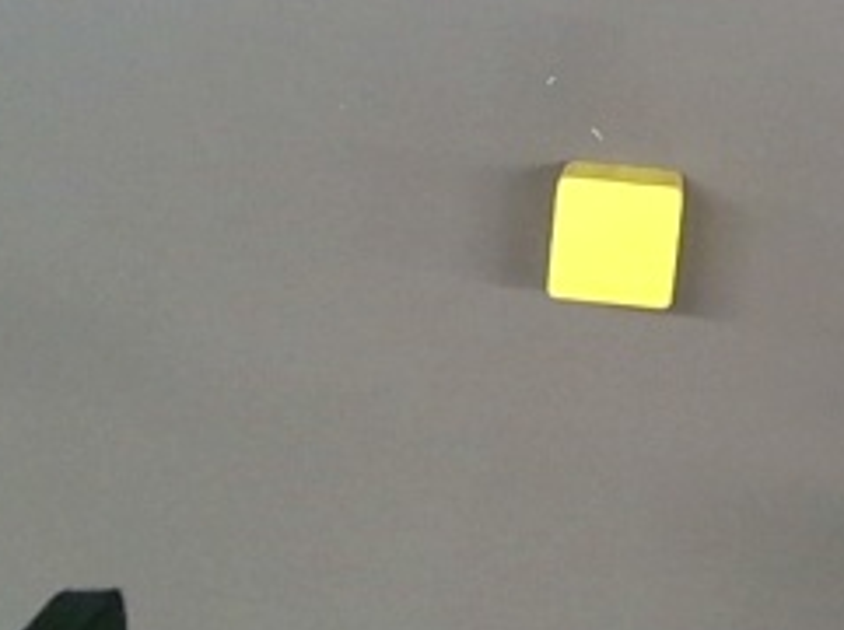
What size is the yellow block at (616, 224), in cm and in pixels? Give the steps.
True span ~ 5.4 cm
Edge pixels: (609, 301), (623, 165)
Apparent span = sqrt((623 - 609)**2 + (301 - 165)**2) = 137 px
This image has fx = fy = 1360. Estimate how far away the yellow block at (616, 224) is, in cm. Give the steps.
Depth = focal length * true span / apparent span = 1360 * 5.4 / 137 = 53.6 cm
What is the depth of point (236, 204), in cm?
58.7
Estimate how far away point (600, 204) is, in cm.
53.4
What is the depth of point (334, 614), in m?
0.609
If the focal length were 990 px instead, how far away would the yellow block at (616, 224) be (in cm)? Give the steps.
Depth = focal length * true span / apparent span = 990 * 5.4 / 137 = 39.0 cm
